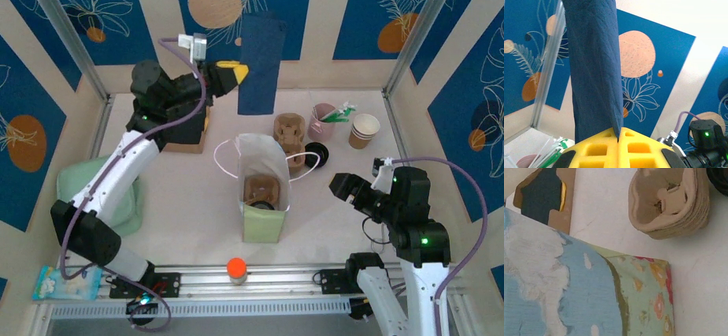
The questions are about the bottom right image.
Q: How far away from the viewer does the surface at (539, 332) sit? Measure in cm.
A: 19.7
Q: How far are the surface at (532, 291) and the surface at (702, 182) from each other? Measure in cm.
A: 24.7
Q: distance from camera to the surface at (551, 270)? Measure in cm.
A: 22.4
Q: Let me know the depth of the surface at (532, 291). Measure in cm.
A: 20.4
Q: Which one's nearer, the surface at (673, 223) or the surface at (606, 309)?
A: surface at (606, 309)
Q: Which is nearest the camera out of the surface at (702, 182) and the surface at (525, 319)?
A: surface at (525, 319)
